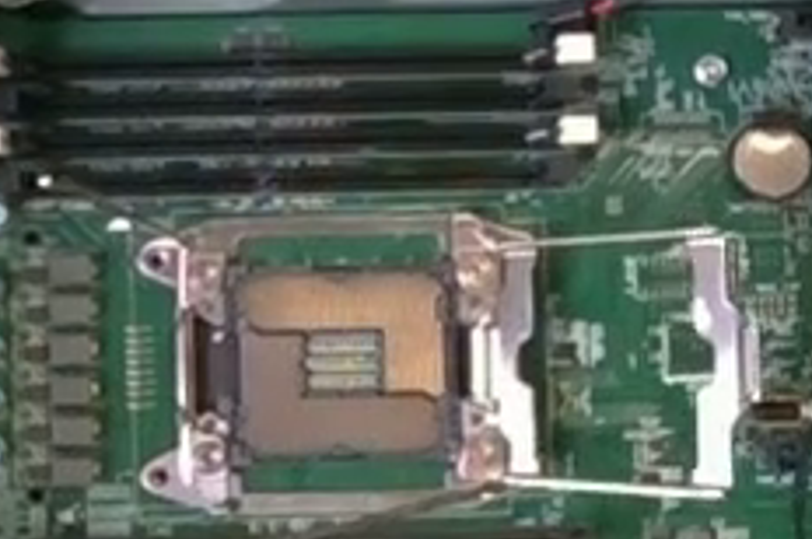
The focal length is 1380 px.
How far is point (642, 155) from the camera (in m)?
0.360
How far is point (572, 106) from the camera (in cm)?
35.1
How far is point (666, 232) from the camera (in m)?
0.360
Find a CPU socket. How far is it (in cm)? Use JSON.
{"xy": [348, 379], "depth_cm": 35.8}
